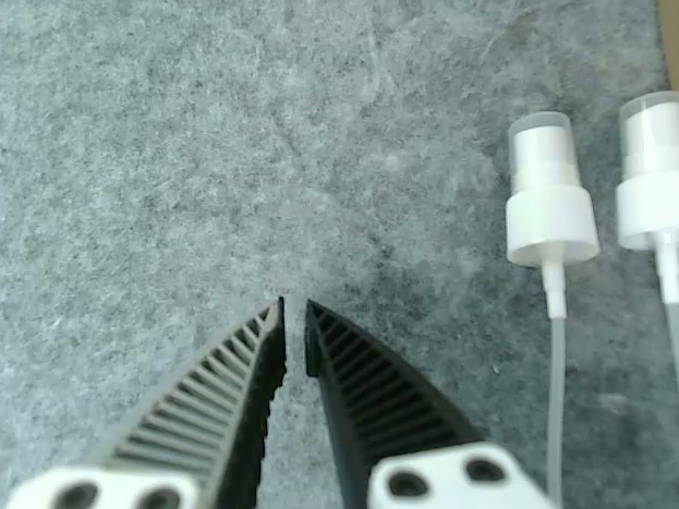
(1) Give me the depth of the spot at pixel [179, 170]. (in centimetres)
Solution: From the viewpoint of this photo, the spot at pixel [179, 170] is 15.2 cm away.
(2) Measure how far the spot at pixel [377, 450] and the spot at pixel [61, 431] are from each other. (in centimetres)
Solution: The vector from the spot at pixel [377, 450] to the spot at pixel [61, 431] has a length of 10.8 cm.
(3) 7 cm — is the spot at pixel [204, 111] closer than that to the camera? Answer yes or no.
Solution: no
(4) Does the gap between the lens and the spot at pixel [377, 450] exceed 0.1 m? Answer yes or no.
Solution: no
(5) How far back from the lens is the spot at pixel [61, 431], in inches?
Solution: From where the picture was taken, the spot at pixel [61, 431] is about 5.6 in away.
